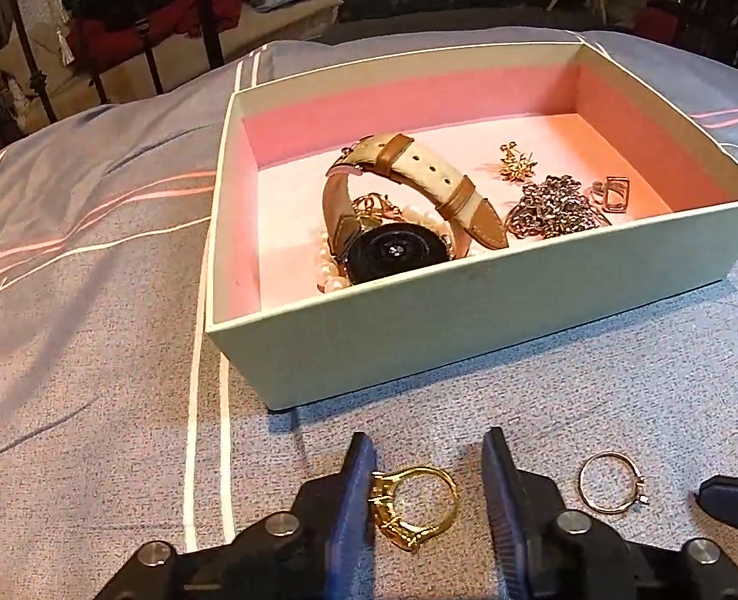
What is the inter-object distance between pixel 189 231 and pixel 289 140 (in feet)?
0.231

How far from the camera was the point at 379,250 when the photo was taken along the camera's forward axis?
0.165 metres

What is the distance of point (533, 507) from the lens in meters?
0.078

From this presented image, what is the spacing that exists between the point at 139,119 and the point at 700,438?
16.60 inches

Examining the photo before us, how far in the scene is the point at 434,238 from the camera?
6.64 inches

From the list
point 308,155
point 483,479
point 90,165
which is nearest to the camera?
point 483,479

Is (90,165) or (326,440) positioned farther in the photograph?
(90,165)

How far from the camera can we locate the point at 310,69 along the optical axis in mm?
308

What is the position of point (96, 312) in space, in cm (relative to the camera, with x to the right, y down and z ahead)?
(-13.1, 0.3, 18.0)

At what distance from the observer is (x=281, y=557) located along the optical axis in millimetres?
70

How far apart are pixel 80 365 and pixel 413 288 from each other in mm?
152

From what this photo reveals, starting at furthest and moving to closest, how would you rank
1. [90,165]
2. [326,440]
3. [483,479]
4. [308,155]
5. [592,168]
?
[90,165]
[308,155]
[592,168]
[326,440]
[483,479]

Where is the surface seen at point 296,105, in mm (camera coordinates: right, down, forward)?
(-39, -99, 207)

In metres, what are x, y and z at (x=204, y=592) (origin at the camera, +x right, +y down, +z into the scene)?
(-0.033, 0.052, 0.063)

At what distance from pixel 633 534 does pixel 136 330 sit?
0.198 metres

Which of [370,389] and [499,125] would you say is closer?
[370,389]

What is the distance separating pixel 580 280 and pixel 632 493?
0.067m

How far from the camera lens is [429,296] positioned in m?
0.112

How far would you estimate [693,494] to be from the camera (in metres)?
0.095

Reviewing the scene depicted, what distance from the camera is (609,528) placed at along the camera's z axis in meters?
0.065

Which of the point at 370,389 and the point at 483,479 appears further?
the point at 370,389

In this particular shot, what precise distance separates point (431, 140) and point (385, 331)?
0.145m

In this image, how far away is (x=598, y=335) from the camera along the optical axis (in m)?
0.138
